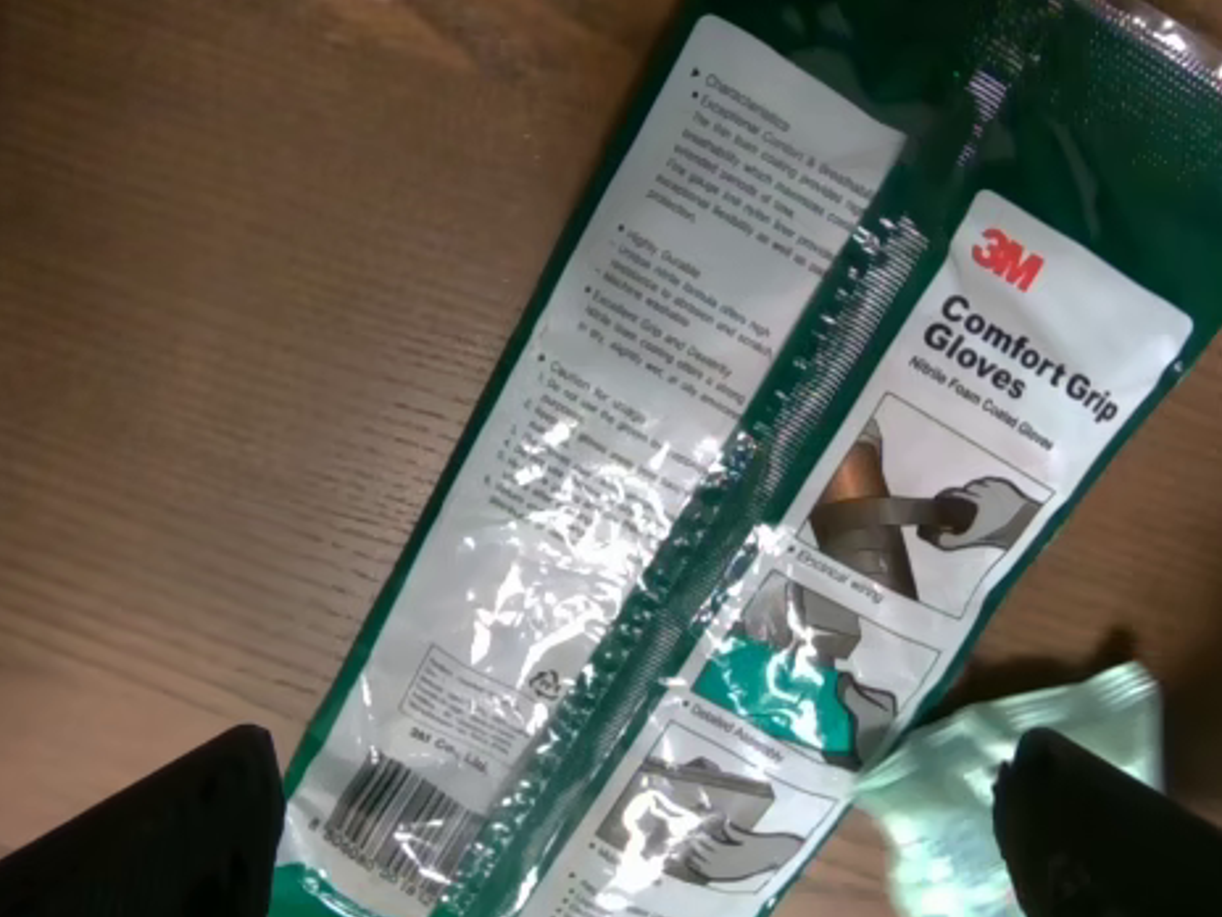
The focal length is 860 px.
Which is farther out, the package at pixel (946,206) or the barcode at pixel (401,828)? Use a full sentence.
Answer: Of the package at pixel (946,206) and the barcode at pixel (401,828), the more remote from the camera is the barcode.
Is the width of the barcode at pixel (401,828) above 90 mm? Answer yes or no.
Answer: No.
